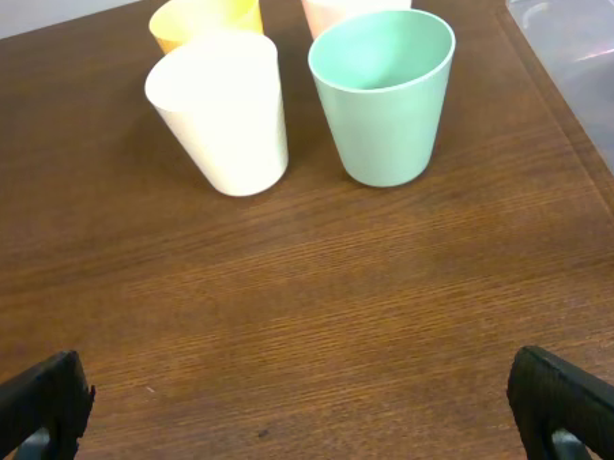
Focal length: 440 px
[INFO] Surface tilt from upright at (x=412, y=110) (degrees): 9 deg
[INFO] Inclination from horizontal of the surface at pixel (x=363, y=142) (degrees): 80 deg
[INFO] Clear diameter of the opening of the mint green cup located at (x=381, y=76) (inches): 2.8 inches
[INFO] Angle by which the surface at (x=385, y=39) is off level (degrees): 85 deg
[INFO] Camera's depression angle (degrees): 52 deg
